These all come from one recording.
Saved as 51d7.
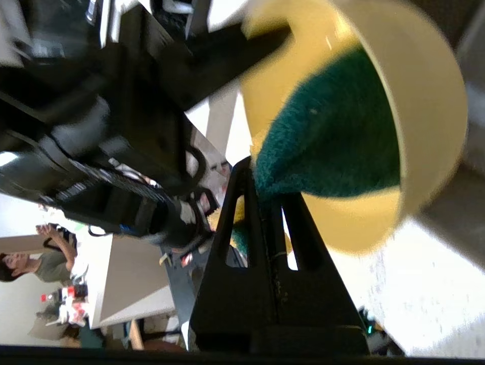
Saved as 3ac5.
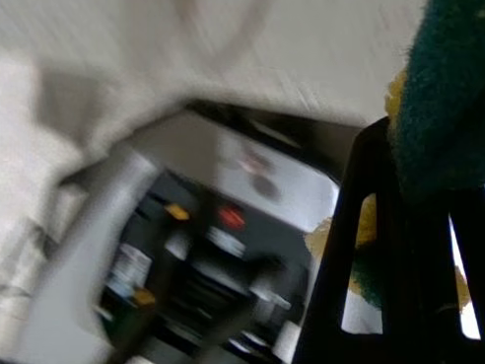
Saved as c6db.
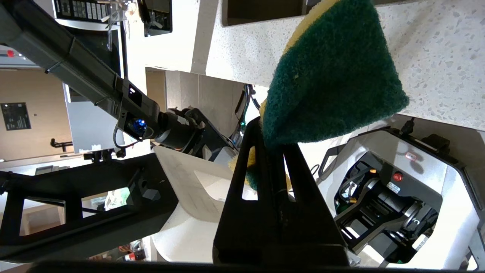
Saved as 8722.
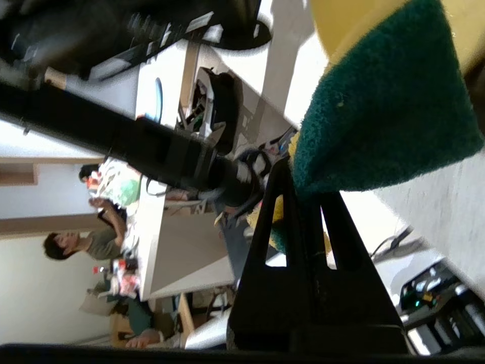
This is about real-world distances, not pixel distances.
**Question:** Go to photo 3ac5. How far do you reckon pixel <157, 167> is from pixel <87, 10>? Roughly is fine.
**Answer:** 29 inches

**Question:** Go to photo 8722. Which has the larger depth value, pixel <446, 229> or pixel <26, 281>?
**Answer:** pixel <26, 281>

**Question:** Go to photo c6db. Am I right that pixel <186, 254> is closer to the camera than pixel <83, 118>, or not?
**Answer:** yes

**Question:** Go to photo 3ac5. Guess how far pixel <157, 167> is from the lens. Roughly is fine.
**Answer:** 38 inches

